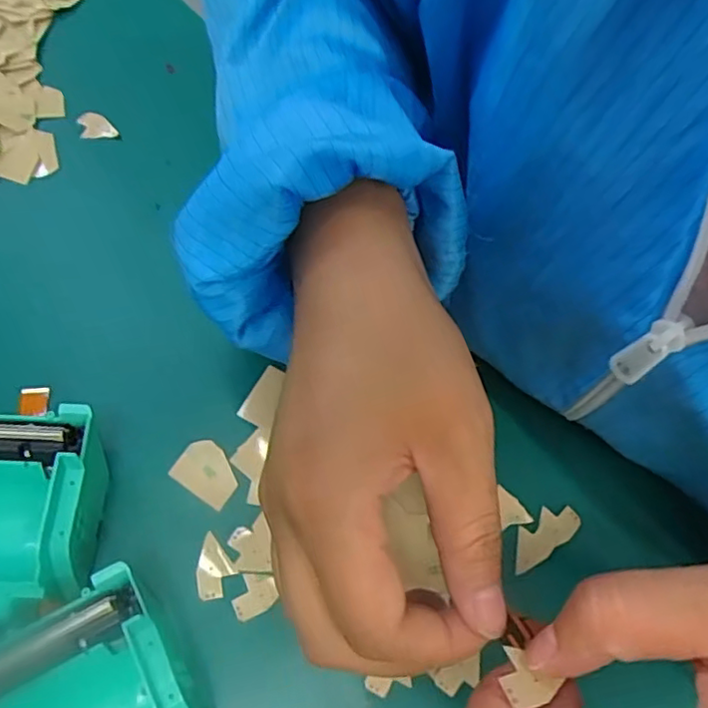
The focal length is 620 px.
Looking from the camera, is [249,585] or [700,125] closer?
[700,125]

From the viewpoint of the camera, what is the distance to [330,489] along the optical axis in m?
0.16

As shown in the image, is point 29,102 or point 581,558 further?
point 29,102

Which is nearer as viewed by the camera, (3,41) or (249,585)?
(249,585)

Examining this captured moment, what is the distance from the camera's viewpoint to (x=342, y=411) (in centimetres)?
16.8

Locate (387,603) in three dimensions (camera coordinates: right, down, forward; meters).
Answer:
(0.009, 0.068, 0.167)

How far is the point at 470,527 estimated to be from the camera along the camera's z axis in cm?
18.0

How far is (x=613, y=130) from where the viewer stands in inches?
7.16

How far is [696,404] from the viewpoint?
0.615 feet

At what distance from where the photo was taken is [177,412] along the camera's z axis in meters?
0.30

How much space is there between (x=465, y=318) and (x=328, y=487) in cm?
13.8

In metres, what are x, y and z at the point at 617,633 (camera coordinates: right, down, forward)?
(0.068, 0.072, 0.160)

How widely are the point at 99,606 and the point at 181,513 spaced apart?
55mm

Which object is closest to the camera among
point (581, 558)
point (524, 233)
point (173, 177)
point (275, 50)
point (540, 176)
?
point (540, 176)

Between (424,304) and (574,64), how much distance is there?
8.2 cm

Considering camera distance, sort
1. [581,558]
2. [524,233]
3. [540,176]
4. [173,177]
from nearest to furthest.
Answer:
1. [540,176]
2. [524,233]
3. [581,558]
4. [173,177]

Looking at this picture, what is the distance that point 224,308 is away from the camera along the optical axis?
0.21 metres

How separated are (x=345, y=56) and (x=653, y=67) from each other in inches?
4.38

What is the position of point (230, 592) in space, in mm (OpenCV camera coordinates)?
(-52, 101, 262)

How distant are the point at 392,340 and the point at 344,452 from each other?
0.04 metres

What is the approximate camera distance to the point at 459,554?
0.593ft

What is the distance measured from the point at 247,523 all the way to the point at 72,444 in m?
0.08

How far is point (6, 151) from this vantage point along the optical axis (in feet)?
1.11
